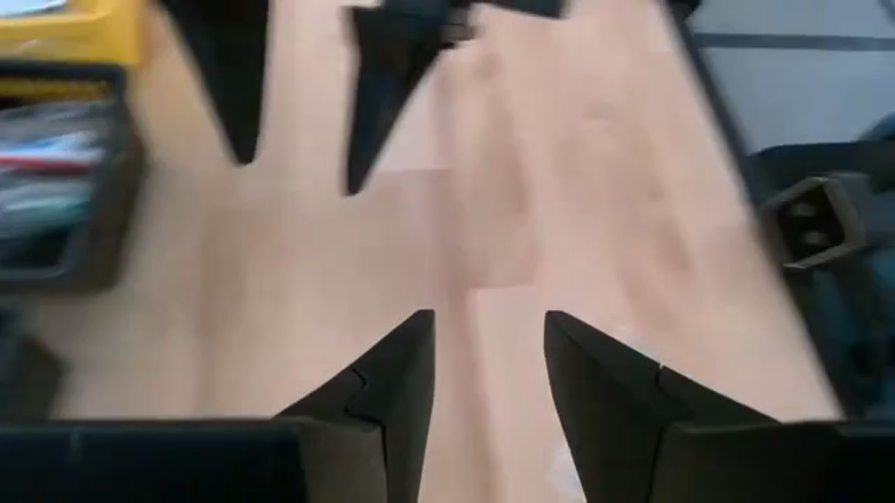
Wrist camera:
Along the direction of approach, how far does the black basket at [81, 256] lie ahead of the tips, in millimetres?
74 mm forward.

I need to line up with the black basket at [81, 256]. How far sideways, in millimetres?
160 mm left to line up with the black basket at [81, 256].

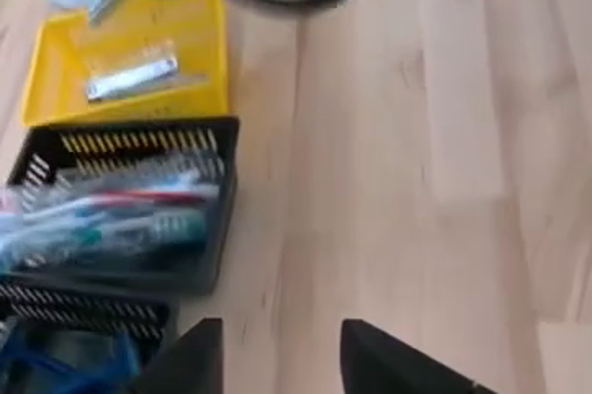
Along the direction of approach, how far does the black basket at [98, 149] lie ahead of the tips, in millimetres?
282 mm forward.

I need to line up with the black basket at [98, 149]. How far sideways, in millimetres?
109 mm left to line up with the black basket at [98, 149].

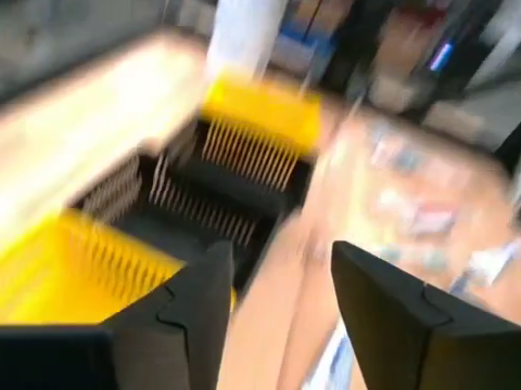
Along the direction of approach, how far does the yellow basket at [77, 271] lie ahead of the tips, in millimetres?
146 mm forward.

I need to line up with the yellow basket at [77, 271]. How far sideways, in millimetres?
151 mm left to line up with the yellow basket at [77, 271].

